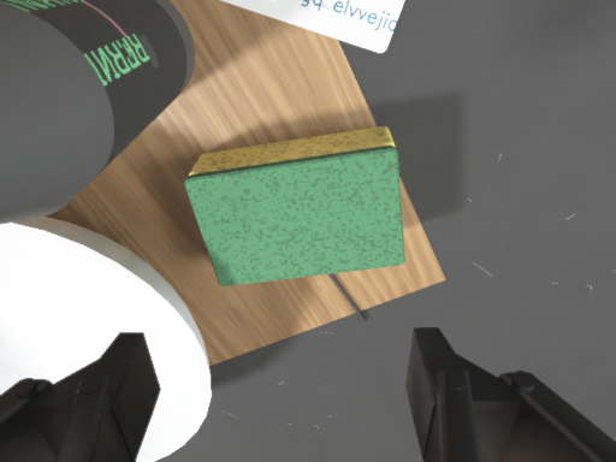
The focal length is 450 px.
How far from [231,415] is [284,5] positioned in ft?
0.942

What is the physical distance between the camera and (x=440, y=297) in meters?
0.278

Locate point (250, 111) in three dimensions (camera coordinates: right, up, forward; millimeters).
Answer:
(-28, 59, 219)

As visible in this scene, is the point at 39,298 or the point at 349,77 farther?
the point at 39,298

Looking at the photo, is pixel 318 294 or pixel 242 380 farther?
pixel 242 380

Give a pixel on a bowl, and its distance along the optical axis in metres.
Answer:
[88,311], 0.285 metres

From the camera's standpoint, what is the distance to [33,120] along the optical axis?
0.322 feet

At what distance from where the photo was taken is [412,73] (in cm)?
20.9

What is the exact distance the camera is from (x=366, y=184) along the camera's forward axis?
202 mm

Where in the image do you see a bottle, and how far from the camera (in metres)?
(80,92), 0.109 metres

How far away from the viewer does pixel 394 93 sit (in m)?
0.213

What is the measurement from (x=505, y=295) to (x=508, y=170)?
85mm

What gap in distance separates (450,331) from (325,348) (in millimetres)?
83

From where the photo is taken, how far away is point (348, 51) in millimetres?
204

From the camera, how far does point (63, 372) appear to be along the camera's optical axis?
12.10 inches

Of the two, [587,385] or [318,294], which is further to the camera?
[587,385]

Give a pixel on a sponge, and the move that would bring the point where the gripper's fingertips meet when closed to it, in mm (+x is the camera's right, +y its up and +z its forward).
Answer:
(300, 207), offset (4, 47, 85)

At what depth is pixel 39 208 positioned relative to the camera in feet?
0.369

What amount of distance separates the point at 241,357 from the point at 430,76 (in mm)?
216

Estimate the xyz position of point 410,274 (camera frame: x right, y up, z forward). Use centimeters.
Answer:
(6.2, -2.6, 26.9)

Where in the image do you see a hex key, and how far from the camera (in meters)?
(347, 296), 0.275 meters
